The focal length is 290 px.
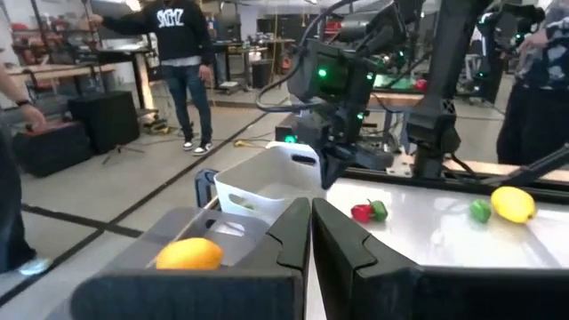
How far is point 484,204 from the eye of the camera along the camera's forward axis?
18.95 inches

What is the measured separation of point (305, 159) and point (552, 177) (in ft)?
1.72

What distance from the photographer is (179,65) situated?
2606 millimetres

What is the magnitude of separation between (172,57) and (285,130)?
1.30 m

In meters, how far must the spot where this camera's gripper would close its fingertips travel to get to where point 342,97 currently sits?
0.34

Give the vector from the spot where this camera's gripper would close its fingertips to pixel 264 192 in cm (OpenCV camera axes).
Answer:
(-5.4, 4.0, 46.4)

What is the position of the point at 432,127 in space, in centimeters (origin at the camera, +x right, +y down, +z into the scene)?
(26.8, -6.4, 52.5)

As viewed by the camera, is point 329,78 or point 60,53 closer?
point 329,78

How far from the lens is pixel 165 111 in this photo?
400.8 cm

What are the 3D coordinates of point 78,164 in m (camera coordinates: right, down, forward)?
(-2.019, 0.015, 2.772)

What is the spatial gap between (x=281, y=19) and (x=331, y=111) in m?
4.57

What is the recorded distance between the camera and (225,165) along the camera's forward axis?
273.1 cm

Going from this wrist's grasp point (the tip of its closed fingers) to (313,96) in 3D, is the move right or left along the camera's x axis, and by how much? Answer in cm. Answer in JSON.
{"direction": "right", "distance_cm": 2.7}

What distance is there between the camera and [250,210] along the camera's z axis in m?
0.40

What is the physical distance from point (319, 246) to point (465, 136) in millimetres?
3611

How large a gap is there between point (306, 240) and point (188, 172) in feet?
8.74

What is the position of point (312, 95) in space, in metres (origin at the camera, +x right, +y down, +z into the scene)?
(0.035, -0.091, 0.391)

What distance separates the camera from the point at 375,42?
0.39 metres

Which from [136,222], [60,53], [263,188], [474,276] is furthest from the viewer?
[60,53]

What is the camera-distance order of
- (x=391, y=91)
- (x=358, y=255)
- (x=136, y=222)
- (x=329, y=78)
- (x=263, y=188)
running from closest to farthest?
(x=358, y=255), (x=329, y=78), (x=263, y=188), (x=391, y=91), (x=136, y=222)

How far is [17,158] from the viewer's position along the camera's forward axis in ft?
8.23

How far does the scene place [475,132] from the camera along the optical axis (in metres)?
3.23

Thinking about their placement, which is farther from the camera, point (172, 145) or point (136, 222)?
point (172, 145)

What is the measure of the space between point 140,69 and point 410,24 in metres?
3.95

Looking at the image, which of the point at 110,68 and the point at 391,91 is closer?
the point at 391,91

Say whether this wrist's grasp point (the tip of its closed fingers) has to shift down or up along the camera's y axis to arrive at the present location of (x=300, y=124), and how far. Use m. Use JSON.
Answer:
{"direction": "up", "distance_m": 0.075}

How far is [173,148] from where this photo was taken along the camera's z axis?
10.250 feet
